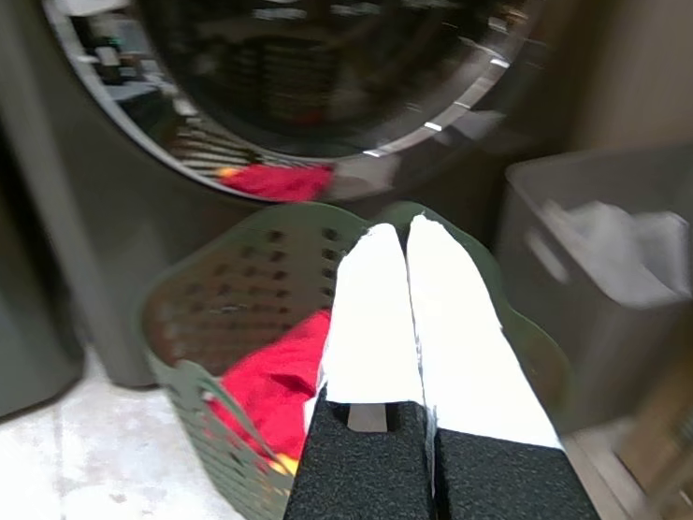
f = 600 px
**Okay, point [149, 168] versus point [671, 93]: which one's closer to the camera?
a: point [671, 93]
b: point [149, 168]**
b

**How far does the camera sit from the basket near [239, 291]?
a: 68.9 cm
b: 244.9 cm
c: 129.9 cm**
a

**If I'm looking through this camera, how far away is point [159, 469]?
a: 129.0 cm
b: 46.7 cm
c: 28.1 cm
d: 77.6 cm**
d

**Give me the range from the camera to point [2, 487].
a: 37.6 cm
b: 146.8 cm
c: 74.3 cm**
c

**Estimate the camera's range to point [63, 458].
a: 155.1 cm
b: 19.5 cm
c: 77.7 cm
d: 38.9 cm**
c

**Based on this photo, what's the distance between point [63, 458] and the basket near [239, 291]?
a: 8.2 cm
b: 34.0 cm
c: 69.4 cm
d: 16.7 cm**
b

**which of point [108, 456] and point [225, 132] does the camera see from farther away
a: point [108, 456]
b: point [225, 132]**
a

